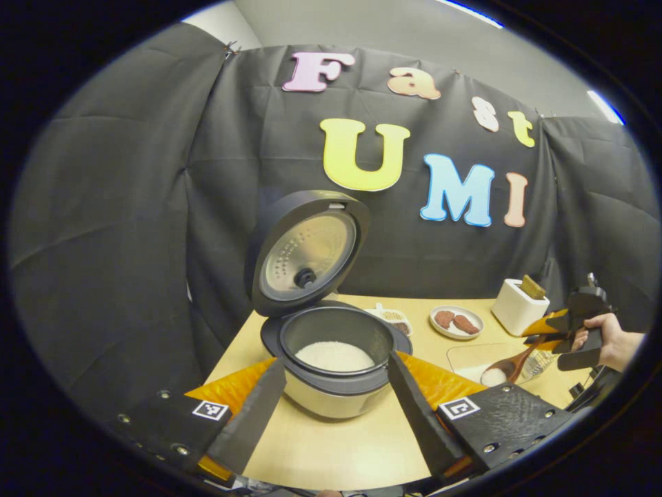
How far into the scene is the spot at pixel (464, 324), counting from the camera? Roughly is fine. 64 cm
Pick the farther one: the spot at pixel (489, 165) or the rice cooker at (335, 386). The spot at pixel (489, 165)
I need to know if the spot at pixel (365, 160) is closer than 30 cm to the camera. No
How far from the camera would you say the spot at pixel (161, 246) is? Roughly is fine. 62 cm
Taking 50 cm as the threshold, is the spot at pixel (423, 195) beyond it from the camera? Yes
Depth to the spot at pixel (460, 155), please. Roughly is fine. 75 cm
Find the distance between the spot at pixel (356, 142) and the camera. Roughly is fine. 76 cm
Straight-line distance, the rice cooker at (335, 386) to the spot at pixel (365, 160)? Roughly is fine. 82 cm
